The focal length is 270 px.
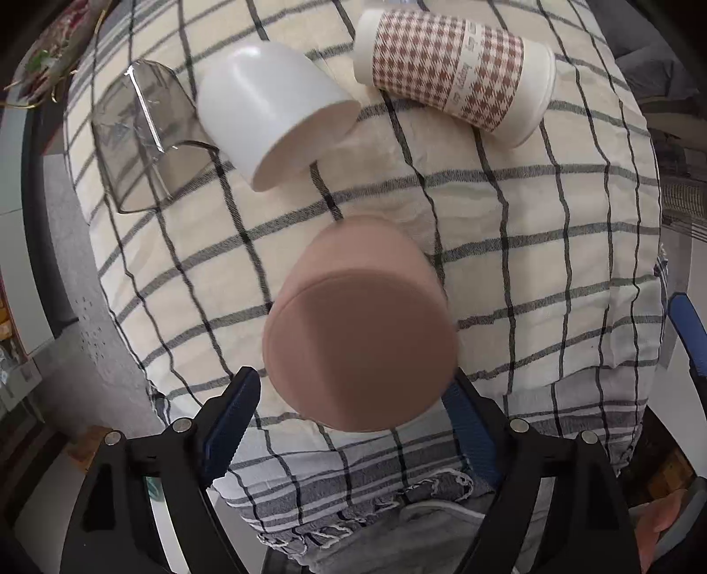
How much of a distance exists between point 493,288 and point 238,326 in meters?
0.192

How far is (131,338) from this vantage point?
211mm

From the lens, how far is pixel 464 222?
6.30 inches

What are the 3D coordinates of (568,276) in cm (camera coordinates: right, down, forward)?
(17.8, -1.9, 16.7)

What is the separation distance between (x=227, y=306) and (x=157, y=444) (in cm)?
14.0

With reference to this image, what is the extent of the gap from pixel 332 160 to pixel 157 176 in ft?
0.450

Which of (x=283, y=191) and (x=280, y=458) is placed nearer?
(x=283, y=191)

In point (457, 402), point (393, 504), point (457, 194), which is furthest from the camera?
point (393, 504)

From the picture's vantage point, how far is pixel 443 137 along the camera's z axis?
0.141m

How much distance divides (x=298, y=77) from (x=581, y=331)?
291 mm

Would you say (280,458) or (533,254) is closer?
(533,254)

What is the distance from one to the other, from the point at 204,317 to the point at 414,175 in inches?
7.31

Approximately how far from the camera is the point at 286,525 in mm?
229

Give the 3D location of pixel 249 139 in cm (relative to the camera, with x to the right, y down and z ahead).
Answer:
(-4.2, -6.7, 9.4)

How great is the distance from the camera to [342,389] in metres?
0.091

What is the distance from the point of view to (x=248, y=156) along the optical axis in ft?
0.318

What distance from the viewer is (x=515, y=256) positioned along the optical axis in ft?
0.543

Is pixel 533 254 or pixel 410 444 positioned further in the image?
pixel 410 444

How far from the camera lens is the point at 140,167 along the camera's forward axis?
0.150 meters

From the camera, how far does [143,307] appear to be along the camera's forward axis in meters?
0.196

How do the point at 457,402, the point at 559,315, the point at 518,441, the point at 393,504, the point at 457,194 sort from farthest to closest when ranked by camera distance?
the point at 393,504
the point at 559,315
the point at 457,194
the point at 457,402
the point at 518,441

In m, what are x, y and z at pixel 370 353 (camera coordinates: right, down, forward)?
(0.007, 0.018, 0.089)

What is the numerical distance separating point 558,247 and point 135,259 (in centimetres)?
34.6
